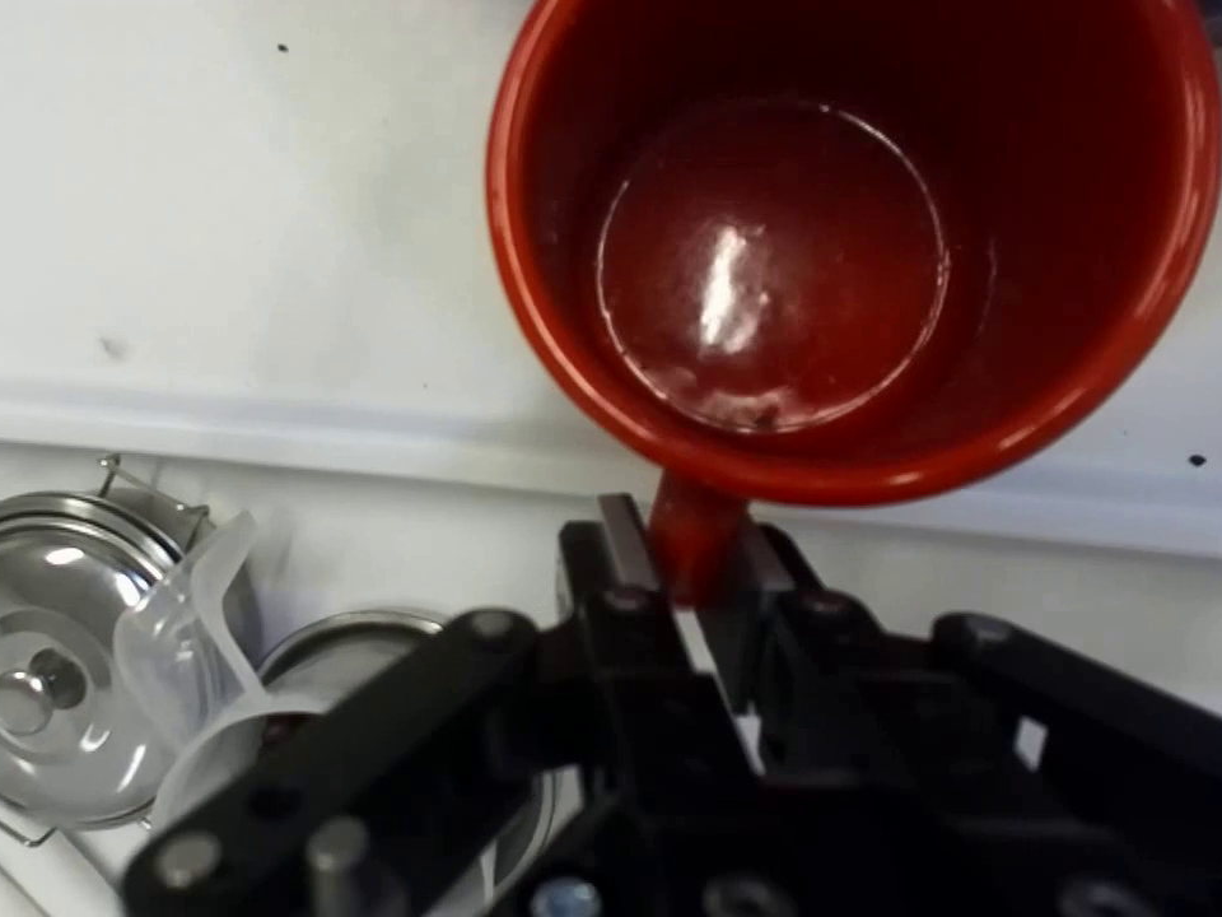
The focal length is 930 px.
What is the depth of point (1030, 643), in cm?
12.1
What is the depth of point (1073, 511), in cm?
24.5
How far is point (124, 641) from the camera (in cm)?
22.1
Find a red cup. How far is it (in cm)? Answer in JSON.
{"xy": [773, 268], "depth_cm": 17.3}
